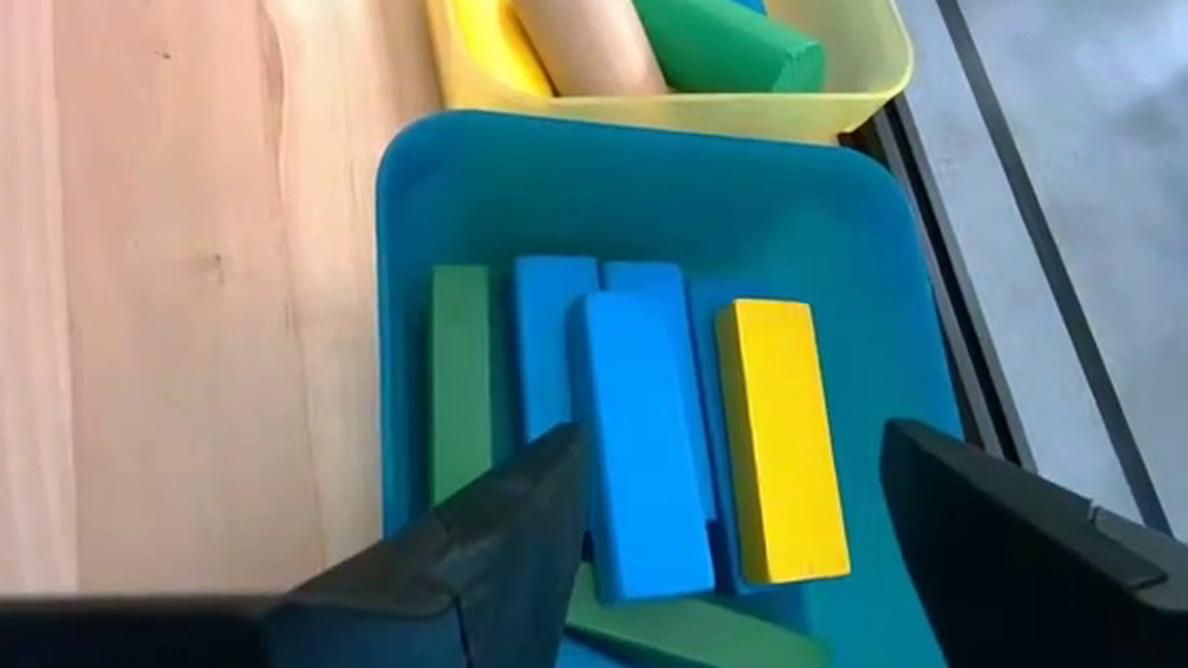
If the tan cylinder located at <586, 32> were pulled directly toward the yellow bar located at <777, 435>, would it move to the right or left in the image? Right
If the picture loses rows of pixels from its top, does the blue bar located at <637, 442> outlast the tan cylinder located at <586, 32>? Yes
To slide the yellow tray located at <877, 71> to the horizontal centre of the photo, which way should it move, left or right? Left
